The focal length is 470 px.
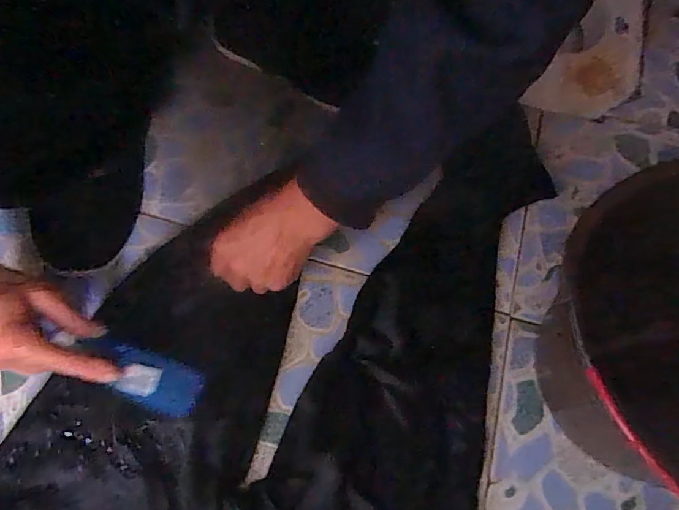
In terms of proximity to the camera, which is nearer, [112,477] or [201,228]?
[112,477]

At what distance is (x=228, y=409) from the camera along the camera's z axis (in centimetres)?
45.7

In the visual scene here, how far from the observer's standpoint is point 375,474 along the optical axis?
1.437 feet

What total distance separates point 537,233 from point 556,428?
208 mm

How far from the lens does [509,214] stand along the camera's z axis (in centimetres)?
54.6

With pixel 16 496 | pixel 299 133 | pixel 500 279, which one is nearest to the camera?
pixel 16 496

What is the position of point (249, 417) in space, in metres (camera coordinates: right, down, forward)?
(-0.087, 0.155, 0.454)

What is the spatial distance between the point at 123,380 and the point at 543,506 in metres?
0.391

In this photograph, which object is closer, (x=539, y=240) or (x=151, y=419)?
(x=151, y=419)

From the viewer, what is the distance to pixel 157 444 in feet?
1.451

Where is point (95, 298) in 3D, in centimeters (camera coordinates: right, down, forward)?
(-24.8, 4.5, 48.2)

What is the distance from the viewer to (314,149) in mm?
567

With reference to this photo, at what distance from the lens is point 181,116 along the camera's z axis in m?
0.569

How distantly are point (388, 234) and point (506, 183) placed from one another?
156 millimetres

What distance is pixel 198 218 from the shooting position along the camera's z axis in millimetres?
532

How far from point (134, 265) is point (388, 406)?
303 mm

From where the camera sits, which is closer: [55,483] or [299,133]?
[55,483]

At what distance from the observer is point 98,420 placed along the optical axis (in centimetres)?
44.4

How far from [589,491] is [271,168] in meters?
0.464

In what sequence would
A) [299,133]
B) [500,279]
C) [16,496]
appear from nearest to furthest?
1. [16,496]
2. [500,279]
3. [299,133]

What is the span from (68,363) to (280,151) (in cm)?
32.0

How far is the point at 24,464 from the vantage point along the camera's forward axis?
1.356 feet

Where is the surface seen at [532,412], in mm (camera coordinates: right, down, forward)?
(188, 154, 461)
